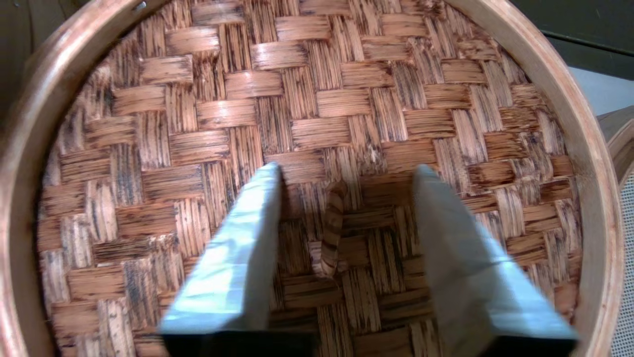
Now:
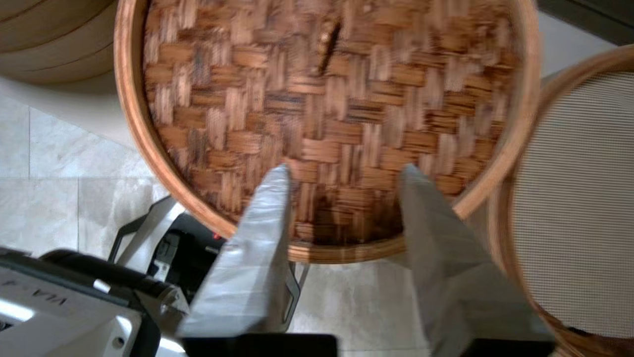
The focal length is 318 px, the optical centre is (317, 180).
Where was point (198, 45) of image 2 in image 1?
[130, 265]
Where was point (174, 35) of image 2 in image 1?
[87, 256]
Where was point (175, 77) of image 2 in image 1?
[104, 320]
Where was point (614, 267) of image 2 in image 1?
out of view
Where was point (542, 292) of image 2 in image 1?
out of view
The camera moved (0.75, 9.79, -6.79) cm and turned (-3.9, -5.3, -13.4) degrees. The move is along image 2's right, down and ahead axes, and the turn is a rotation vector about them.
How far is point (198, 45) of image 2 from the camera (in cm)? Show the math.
Match in image 1: (130, 265)
Lens distortion: small
Without the rotation = (130, 265) rotated by (3.9, 5.3, 13.4) degrees = (158, 199)
Disparity in y = 199 - 45 = 154 px
Pixels from centre = 199 - 180 = 19 px
Depth = (focal length * move down - pixels from centre * move ahead) / disparity = (318 * 9.79 - 19 * (-6.79)) / 154 = (3113.22 - (-129.01)) / 154 = 3242.23 / 154 = 21.1 cm
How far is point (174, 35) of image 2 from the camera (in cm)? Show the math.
Match in image 1: (87, 256)
Lens distortion: small
Without the rotation = (87, 256) rotated by (3.9, 5.3, 13.4) degrees = (123, 182)
Disparity in y = 182 - 35 = 147 px
Pixels from centre = 182 - 180 = 2 px
Depth = (focal length * move down - pixels from centre * move ahead) / disparity = (318 * 9.79 - 2 * (-6.79)) / 147 = (3113.22 - (-13.58)) / 147 = 3126.8 / 147 = 21.3 cm
